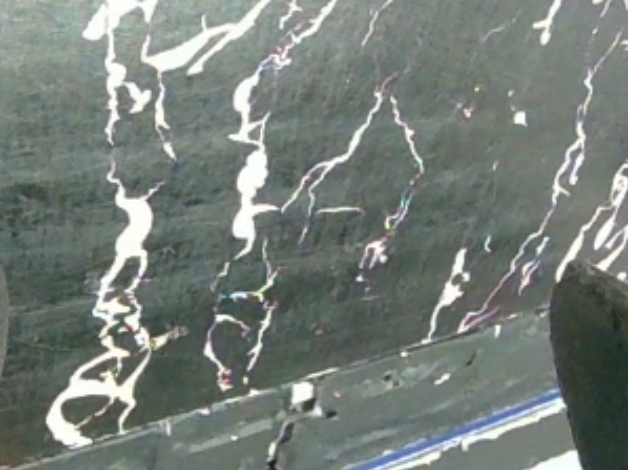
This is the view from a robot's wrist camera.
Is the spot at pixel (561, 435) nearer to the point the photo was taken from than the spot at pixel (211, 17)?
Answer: Nope.
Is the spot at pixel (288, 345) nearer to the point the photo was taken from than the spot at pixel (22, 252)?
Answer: Nope.
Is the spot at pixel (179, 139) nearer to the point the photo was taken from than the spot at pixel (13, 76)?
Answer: Nope.
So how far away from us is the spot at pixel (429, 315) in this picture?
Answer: 33.3 cm or so.
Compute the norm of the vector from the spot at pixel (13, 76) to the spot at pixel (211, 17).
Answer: Just about 4.5 cm.
